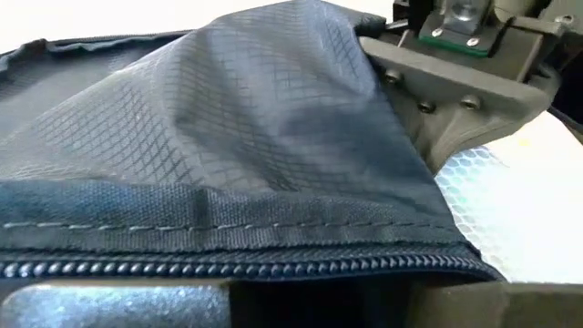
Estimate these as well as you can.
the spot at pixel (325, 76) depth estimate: 11 centimeters.
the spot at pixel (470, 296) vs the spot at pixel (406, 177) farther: The spot at pixel (406, 177).
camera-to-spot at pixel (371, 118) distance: 10 centimeters.
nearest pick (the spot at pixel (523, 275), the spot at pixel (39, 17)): The spot at pixel (523, 275).
